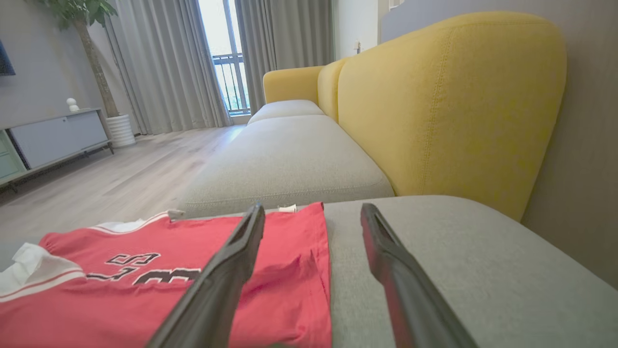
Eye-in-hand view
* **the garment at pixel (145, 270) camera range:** 10.9 inches
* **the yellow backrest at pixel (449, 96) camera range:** 17.8 inches
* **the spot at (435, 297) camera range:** 2.5 inches
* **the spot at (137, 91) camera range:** 126.9 inches
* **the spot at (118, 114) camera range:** 110.4 inches
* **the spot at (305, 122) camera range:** 47.4 inches
